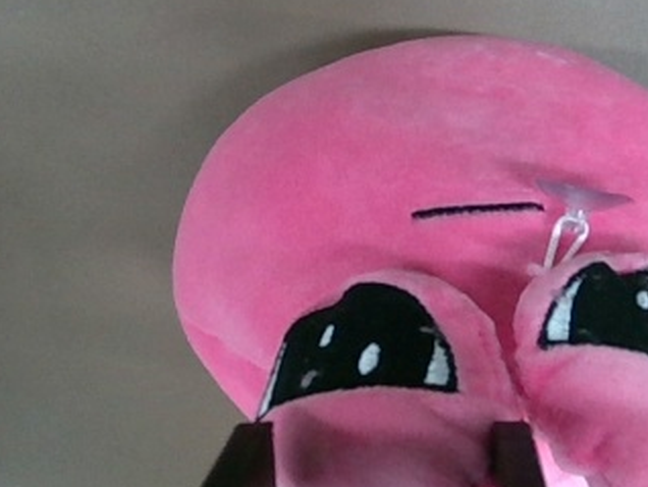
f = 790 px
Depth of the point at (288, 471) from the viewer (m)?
0.16m.
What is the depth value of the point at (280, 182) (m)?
0.22m.
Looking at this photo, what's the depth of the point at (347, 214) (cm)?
21cm.
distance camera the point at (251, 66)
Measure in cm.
32cm.
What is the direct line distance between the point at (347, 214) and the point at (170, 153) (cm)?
15cm.
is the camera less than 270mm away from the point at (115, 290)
No.
